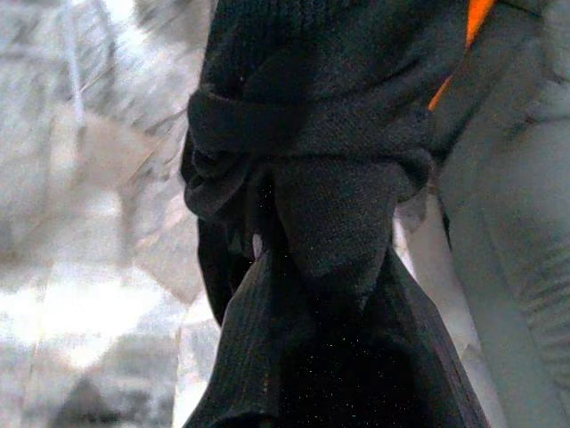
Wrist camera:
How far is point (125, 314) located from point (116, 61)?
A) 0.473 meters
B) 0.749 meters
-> B
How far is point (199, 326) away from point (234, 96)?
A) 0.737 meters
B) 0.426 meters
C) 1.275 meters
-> A
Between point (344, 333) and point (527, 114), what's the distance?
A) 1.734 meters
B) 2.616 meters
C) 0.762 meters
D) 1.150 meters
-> C
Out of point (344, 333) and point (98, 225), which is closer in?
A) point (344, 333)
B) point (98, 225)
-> A
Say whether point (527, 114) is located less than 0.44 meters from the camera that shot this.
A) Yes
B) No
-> B
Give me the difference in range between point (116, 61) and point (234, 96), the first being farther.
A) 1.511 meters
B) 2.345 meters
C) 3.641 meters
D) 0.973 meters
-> D
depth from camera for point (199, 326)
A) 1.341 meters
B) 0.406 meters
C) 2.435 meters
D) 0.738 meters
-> D
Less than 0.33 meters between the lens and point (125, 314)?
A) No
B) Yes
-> A
